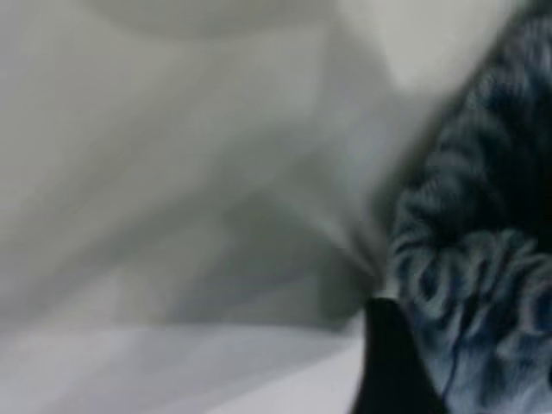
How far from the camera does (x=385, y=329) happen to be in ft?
0.346

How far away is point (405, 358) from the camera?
0.096 meters

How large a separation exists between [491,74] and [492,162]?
0.023 meters

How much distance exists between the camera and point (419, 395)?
84 mm

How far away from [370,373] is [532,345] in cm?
5.1

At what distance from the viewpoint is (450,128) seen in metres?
0.140

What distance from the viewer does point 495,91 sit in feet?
0.451

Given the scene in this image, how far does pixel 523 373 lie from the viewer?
123 millimetres

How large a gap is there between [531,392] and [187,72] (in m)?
0.102

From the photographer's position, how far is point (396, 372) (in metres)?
0.091

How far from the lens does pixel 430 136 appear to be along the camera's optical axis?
0.143 meters

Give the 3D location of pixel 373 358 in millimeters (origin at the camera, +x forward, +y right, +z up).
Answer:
(95, 17, -26)

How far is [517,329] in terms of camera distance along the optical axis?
0.119m

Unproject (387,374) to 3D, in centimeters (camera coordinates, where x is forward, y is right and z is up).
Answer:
(9.0, 1.8, -2.7)

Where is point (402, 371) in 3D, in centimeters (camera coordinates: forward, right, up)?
(9.1, 2.1, -2.7)

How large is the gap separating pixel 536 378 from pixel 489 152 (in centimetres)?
5.6
